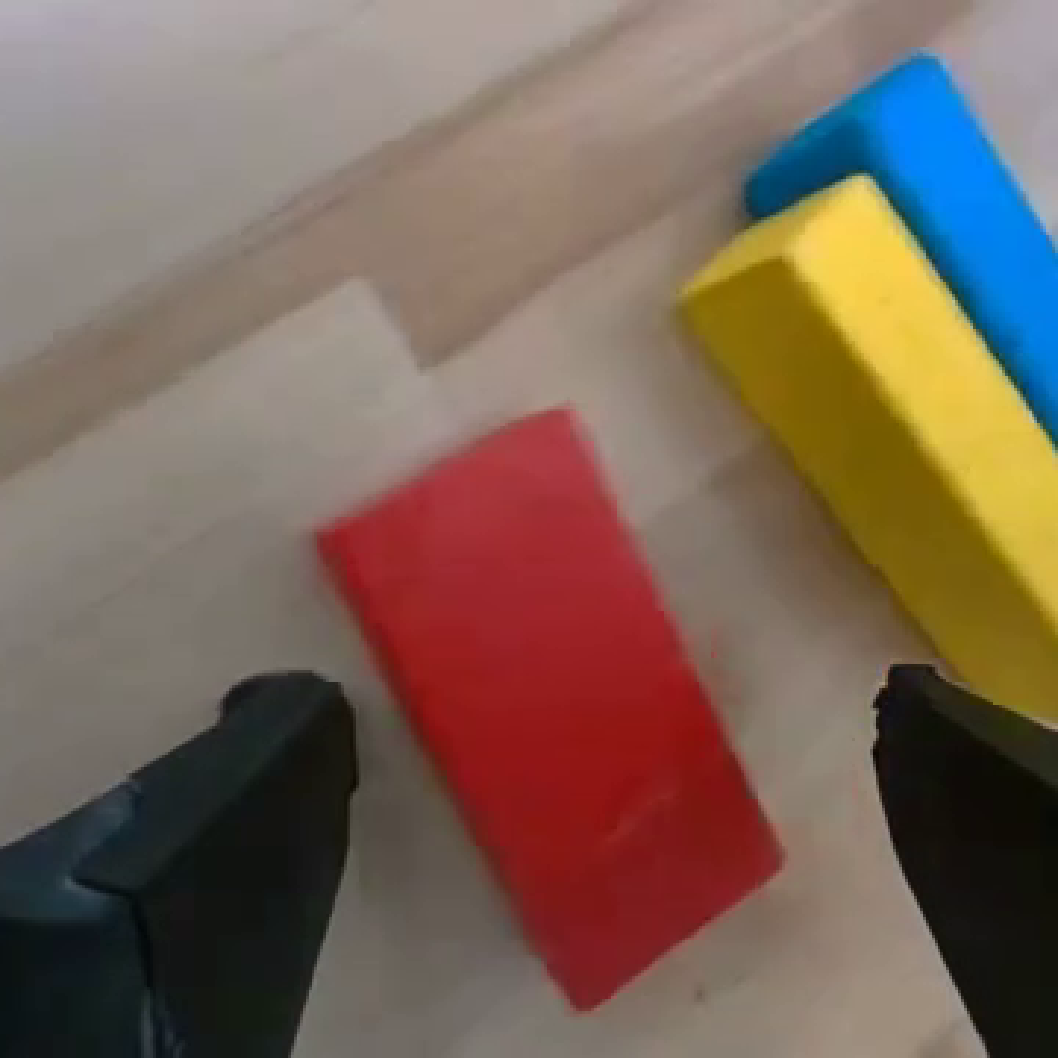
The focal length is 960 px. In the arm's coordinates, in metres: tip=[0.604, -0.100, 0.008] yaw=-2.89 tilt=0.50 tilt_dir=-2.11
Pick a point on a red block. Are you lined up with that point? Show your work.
Red block: at (551, 700)
Where the gripper would land: (619, 703)
Error right in the image ≈ -0.012 m
Error up in the image ≈ 0.003 m
Image right, in the arm's axes = (cos(yaw), sin(yaw)) = (cos(-2.89), sin(-2.89)) = (-0.969, -0.249)
Image up, in the arm's axes = (-sin(yaw), cos(yaw)) = (0.249, -0.969)
Move = error right · image right + error up · image up = -0.012 · (-0.969, -0.249) + 0.003 · (0.249, -0.969) = (0.012, 0.000) m
Goal = tip + move = (0.604, -0.100) + (0.012, 0.000) = (0.616, -0.100) m
Length of the move = √(0.012² + 0.000²) = 0.012 m
Lined up (within 0.02 m)? 0.012 < 0.02, so yes
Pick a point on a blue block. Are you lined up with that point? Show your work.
Blue block: at (1044, 348)
Where the gripper would land: (619, 703)
Error right in the image ≈ 0.043 m
Error up in the image ≈ 0.039 m
Image right, in the arm's axes = (cos(yaw), sin(yaw)) = (cos(-2.89), sin(-2.89)) = (-0.969, -0.249)
Image up, in the arm's axes = (-sin(yaw), cos(yaw)) = (0.249, -0.969)
Move = error right · image right + error up · image up = 0.043 · (-0.969, -0.249) + 0.039 · (0.249, -0.969) = (-0.032, -0.048) m
Goal = tip + move = (0.604, -0.100) + (-0.032, -0.048) = (0.572, -0.148) m
Length of the move = √((-0.032)² + (-0.048)²) = 0.058 m
Lined up (within 0.02 m)? 0.058 ≥ 0.02, so no
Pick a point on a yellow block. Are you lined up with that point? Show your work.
Yellow block: at (936, 492)
Where the gripper would land: (619, 703)
Error right in the image ≈ 0.031 m
Error up in the image ≈ 0.024 m
Image right, in the arm's axes = (cos(yaw), sin(yaw)) = (cos(-2.89), sin(-2.89)) = (-0.969, -0.249)
Image up, in the arm's axes = (-sin(yaw), cos(yaw)) = (0.249, -0.969)
Move = error right · image right + error up · image up = 0.031 · (-0.969, -0.249) + 0.024 · (0.249, -0.969) = (-0.024, -0.031) m
Goal = tip + move = (0.604, -0.100) + (-0.024, -0.031) = (0.580, -0.131) m
Length of the move = √((-0.024)² + (-0.031)²) = 0.039 m
Lined up (within 0.02 m)? 0.039 ≥ 0.02, so no
